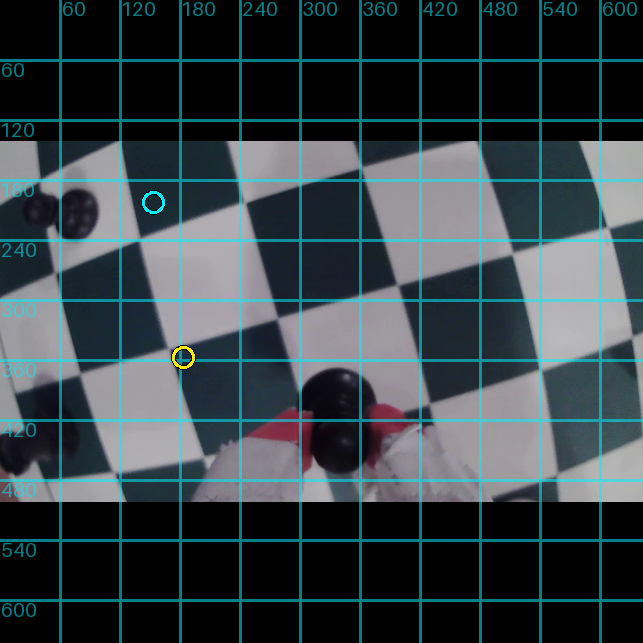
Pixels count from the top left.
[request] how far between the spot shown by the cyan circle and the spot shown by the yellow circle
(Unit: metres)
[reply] 0.052
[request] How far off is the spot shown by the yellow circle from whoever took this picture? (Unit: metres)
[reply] 0.163
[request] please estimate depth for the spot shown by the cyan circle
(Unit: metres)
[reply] 0.161
